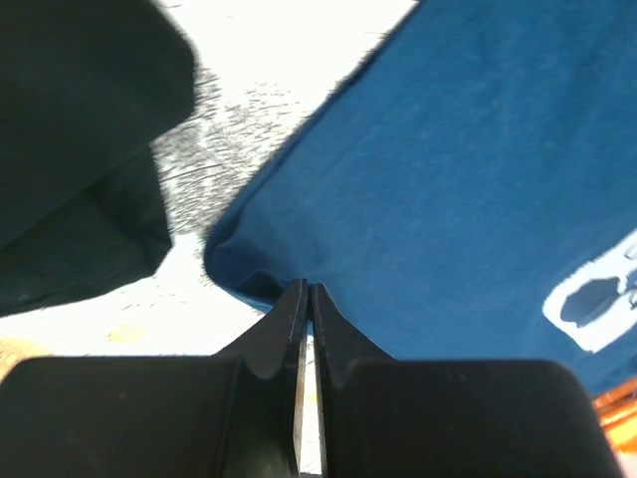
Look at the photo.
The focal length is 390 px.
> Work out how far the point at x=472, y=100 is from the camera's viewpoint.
17.1 cm
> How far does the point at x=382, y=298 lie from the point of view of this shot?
24.9 cm
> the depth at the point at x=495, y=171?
20.6 cm
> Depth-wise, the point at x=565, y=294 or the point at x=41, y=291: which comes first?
The point at x=41, y=291
